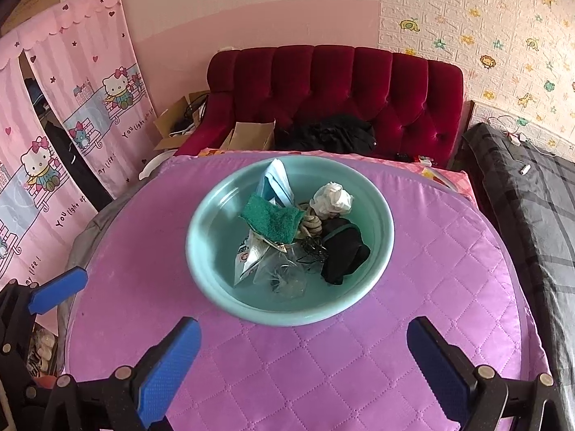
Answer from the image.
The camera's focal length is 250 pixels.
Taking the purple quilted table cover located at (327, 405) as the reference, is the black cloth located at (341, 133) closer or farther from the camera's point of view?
Farther
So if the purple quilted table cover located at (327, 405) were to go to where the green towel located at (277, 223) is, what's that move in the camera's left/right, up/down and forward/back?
0.062 m to the left, 0.227 m up, 0.046 m forward
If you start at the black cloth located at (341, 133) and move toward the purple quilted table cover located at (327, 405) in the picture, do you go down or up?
Down
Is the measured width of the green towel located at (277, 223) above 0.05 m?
Yes
